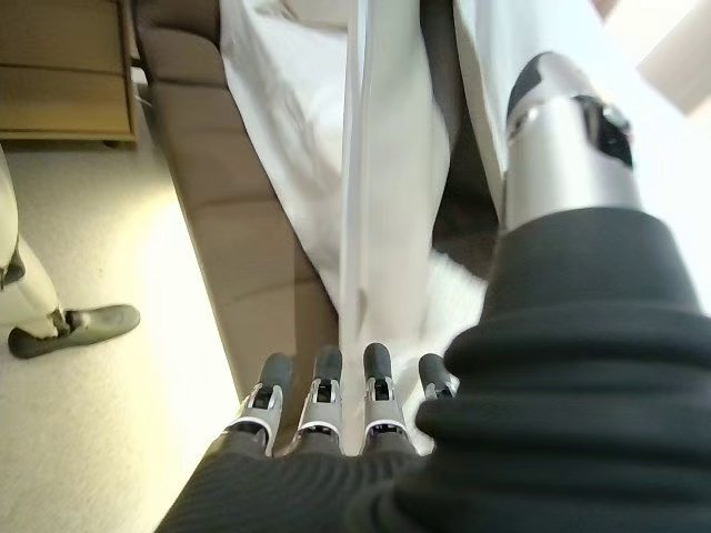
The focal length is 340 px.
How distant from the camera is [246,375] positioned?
0.451 metres

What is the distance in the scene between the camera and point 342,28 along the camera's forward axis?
2.702 ft

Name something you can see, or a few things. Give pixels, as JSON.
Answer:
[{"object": "wooden cabinet", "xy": [67, 68]}, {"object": "strip", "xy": [383, 222]}]

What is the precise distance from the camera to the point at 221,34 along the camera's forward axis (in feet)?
2.570

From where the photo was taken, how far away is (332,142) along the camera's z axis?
0.530m

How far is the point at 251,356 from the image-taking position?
46.0 centimetres

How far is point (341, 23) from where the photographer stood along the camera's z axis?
0.835 meters

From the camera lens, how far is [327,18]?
2.707ft
